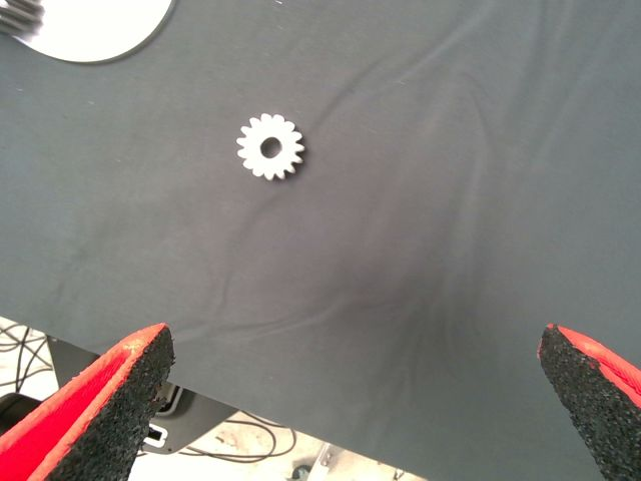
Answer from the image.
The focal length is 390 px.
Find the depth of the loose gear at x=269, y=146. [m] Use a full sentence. Seen from the camera, the loose gear at x=269, y=146 lies at a depth of 0.262 m.
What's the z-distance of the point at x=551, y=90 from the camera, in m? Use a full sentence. The range from the camera to the point at x=551, y=90 is 0.266 m.
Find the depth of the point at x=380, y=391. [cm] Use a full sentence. The point at x=380, y=391 lies at roughly 32.1 cm from the camera.
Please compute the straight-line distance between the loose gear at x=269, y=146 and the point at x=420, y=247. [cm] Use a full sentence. Taking depth into account, the loose gear at x=269, y=146 and the point at x=420, y=247 are 13.2 cm apart.
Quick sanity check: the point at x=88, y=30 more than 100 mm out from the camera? yes
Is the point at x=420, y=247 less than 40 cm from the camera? yes
